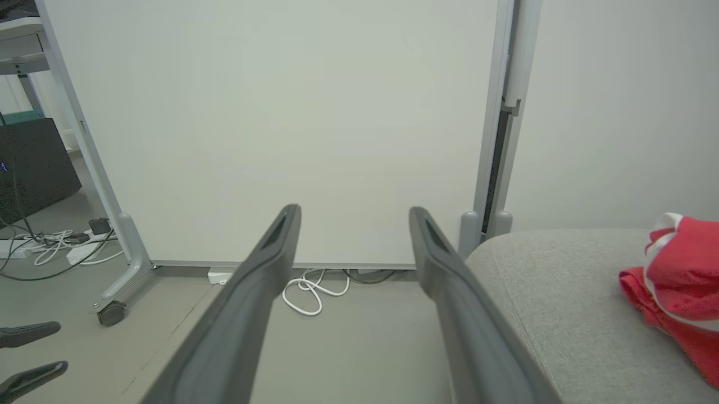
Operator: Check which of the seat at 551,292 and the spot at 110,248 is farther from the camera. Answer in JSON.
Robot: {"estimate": "spot at 110,248"}
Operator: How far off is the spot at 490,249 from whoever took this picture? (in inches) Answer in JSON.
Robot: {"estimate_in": 15.5}
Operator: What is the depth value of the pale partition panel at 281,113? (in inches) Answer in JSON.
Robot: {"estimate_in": 24.2}
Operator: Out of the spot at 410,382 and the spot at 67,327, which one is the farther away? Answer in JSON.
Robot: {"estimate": "spot at 67,327"}
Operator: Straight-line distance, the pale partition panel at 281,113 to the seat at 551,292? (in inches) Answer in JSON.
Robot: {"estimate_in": 22.8}
